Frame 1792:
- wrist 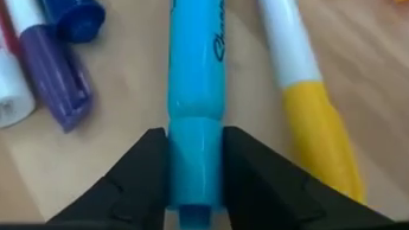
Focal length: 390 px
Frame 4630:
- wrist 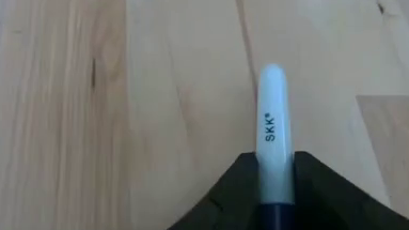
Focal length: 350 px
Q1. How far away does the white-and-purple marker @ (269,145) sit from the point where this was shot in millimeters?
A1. 94 millimeters

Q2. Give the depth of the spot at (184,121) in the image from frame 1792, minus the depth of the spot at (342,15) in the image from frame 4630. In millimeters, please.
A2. -27 millimeters

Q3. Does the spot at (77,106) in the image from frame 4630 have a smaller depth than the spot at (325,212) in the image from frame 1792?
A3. no

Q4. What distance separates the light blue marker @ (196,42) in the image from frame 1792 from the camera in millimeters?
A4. 109 millimeters

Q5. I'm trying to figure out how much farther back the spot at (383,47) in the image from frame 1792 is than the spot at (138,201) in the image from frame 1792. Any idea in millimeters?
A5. 58 millimeters

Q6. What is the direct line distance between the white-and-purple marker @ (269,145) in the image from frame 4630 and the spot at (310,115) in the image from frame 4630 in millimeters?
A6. 21 millimeters

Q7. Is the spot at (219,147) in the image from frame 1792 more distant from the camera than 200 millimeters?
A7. no

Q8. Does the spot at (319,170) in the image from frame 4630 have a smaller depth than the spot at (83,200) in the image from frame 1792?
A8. no

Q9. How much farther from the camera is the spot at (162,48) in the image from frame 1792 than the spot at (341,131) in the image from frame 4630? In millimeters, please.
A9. 22 millimeters

